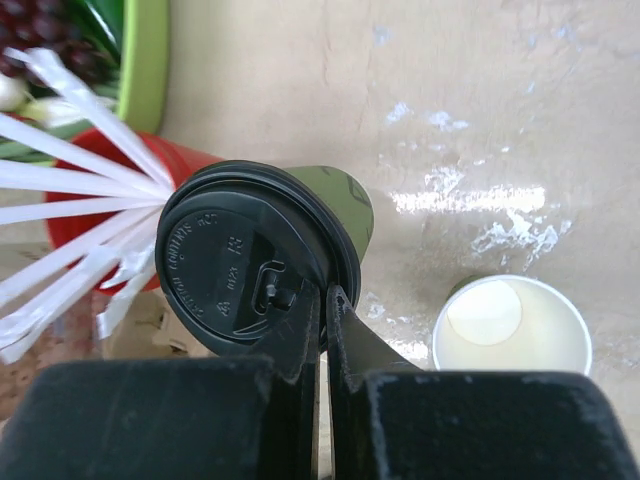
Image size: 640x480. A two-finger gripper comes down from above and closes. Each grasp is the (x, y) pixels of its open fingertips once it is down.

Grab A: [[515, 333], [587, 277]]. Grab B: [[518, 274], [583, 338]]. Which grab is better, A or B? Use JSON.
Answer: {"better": "A", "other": "finger_hits_object"}

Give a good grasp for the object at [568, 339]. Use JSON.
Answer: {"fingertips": [[514, 307], [540, 261]]}

